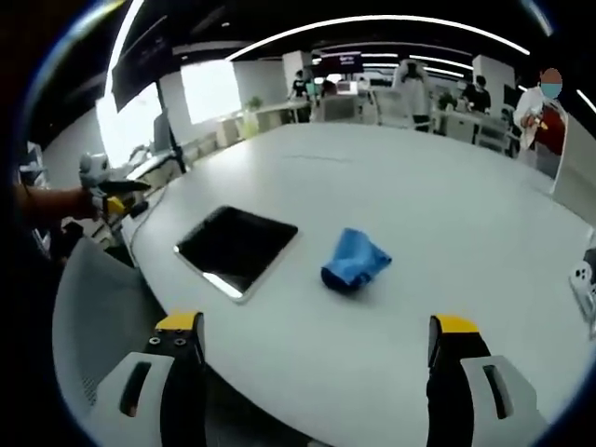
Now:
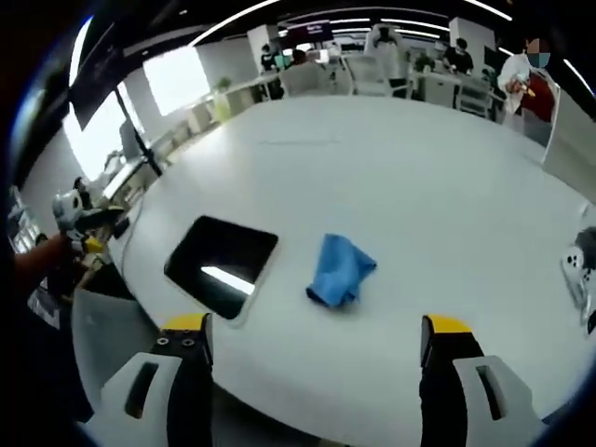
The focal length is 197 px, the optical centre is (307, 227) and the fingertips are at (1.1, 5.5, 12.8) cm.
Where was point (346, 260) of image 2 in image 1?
[363, 250]
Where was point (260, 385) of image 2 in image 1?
[256, 366]
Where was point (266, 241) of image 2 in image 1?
[285, 231]
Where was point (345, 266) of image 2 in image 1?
[361, 254]
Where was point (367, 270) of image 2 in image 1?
[382, 263]
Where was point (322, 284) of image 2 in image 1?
[338, 265]
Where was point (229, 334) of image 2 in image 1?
[233, 310]
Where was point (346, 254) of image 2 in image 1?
[364, 246]
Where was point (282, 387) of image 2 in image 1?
[281, 372]
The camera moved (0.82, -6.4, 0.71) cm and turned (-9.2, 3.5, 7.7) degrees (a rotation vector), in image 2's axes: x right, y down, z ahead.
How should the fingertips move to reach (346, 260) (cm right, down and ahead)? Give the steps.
Same point in image 1: (363, 250)
Lens distortion: small
Corrected for the turn = (363, 250) rotated by (9.2, -3.5, -7.7) degrees = (350, 211)
Disparity in y = 211 - 260 = -49 px
Pixels from centre = 211 - 227 = -16 px
Depth = (focal length * move down - pixels from centre * move ahead) / disparity = (197 * (-6.4) - (-16) * 0.71) / (-49) = (-1260.8 - (-11.36)) / (-49) = -1249.44 / (-49) = 25.5 cm
Right of the camera ~ 5.3 cm
Down from the camera ~ 4.3 cm
From the fingertips = (right, down, depth) - fingertips = (5.3, 4.3, 25.5) - (1.1, 5.5, 12.8) = (4.2, -1.2, 12.7) cm
Is that point where the fingertips would close? no
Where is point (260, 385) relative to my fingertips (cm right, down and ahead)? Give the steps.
Same point in image 1: (256, 366)
Lens distortion: too large to triangulate
Estimated depth ~ 18.3 cm
Right of the camera ~ -5.9 cm
Down from the camera ~ 19.7 cm
From the fingertips = (right, down, depth) - fingertips = (-5.9, 19.7, 18.3) - (1.1, 5.5, 12.8) = (-7.0, 14.2, 5.5) cm
Is that point where the fingertips would close? no
